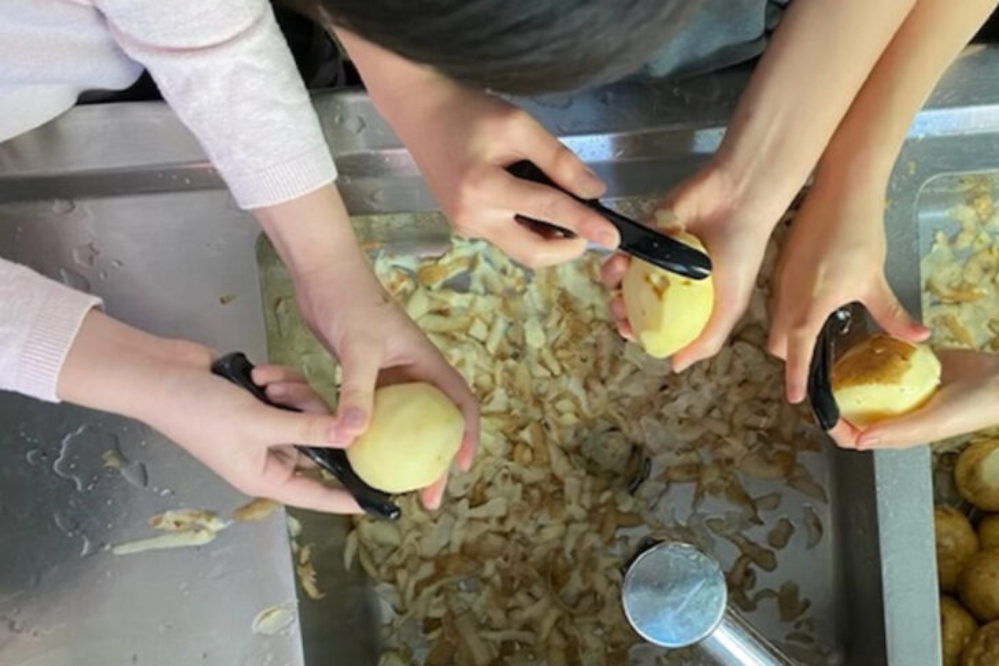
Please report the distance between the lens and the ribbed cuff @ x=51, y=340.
44 inches, roughly.
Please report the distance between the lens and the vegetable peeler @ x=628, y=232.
42 inches, roughly.
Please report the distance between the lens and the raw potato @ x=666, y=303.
45 inches, roughly.
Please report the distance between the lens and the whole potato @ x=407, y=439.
45 inches, roughly.
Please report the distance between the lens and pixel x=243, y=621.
50 inches, roughly.
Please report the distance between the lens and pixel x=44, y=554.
50 inches, roughly.
